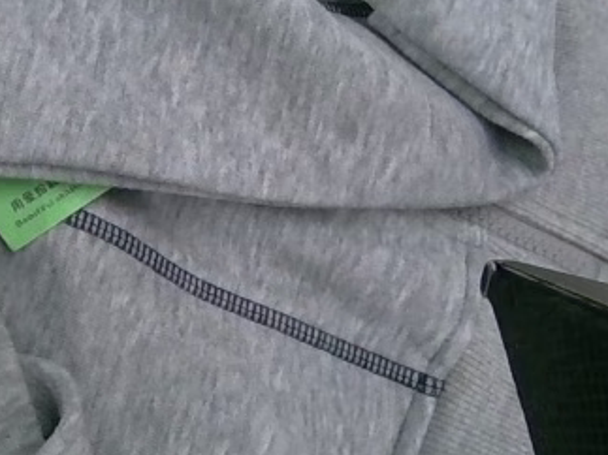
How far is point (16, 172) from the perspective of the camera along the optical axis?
0.581 feet

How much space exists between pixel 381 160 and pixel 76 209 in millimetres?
86

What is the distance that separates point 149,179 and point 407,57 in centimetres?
9.2

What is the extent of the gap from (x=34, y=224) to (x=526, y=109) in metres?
0.144

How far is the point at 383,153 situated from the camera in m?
0.215

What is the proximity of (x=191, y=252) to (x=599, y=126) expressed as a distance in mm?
151

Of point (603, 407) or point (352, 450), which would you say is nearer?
point (603, 407)

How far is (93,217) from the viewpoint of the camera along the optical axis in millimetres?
193

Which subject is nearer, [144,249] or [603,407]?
[603,407]

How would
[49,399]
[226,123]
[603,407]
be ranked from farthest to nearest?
1. [226,123]
2. [49,399]
3. [603,407]

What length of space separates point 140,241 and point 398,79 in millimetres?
84

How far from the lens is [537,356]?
0.312ft

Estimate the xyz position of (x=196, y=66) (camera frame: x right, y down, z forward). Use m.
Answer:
(-0.029, -0.044, 0.202)

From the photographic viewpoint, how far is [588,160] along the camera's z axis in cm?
26.2

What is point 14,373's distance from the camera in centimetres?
15.5

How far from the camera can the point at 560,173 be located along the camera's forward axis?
251 mm

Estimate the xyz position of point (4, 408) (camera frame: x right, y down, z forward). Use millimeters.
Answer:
(-63, 38, 149)

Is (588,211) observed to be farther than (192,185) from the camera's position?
Yes

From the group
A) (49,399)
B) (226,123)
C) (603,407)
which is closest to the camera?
(603,407)

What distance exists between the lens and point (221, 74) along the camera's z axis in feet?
0.668

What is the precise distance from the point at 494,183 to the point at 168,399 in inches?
4.49

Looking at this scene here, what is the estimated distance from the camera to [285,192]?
8.21 inches

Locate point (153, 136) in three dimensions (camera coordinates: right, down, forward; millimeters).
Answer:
(-40, -24, 193)
